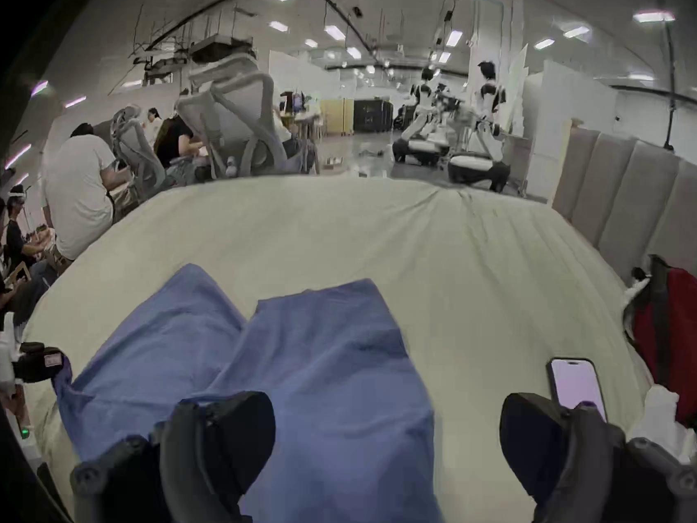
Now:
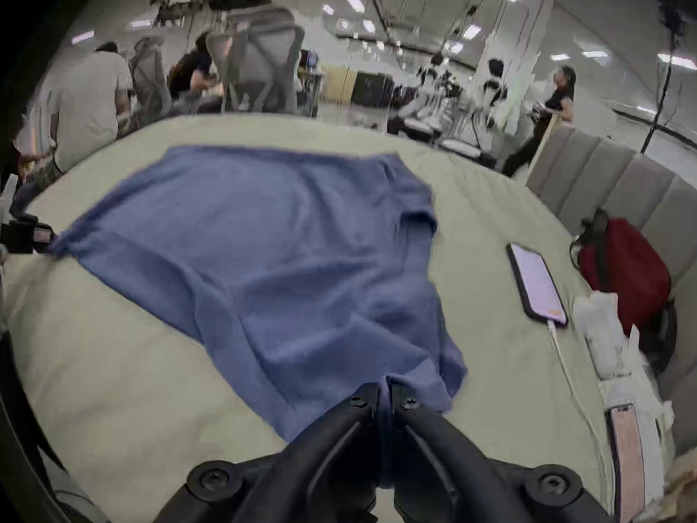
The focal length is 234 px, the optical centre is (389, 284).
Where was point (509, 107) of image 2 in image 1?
[511, 108]
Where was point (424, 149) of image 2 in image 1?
[430, 192]
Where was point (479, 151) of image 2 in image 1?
[490, 162]
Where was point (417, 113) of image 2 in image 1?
[420, 132]
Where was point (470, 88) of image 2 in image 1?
[467, 98]
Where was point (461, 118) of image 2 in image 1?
[465, 130]
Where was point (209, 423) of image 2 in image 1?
out of view
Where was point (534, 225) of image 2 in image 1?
[577, 287]
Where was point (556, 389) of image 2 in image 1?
out of view
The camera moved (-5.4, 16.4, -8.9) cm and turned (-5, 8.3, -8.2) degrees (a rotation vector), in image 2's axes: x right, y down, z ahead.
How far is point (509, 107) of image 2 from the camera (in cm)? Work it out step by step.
Same point in image 1: (511, 108)
Lens distortion: too large to triangulate
Depth by eye ≈ 228.1 cm
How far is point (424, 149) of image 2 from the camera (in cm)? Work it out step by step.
Same point in image 1: (430, 192)
Lens distortion: too large to triangulate
Depth by eye ≈ 74.8 cm
